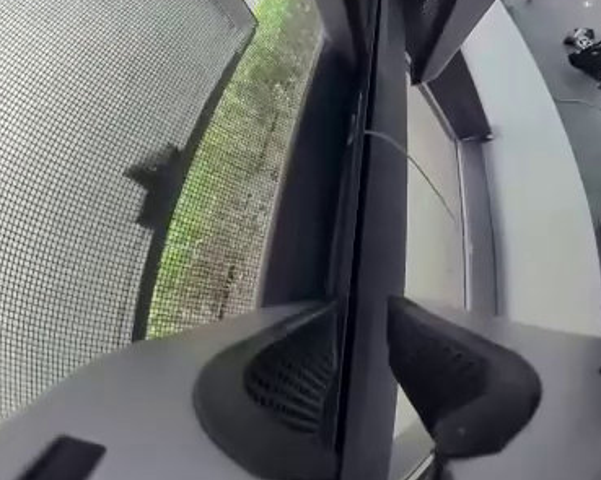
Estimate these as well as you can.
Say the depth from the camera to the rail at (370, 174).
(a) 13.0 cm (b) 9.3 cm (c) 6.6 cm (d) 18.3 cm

a

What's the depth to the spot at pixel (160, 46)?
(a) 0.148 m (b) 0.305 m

b

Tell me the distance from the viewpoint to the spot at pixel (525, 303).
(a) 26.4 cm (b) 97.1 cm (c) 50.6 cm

c

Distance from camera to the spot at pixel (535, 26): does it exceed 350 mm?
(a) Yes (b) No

a

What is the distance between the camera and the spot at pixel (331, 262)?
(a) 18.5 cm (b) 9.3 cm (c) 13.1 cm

c

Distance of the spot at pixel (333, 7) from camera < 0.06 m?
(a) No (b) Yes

a

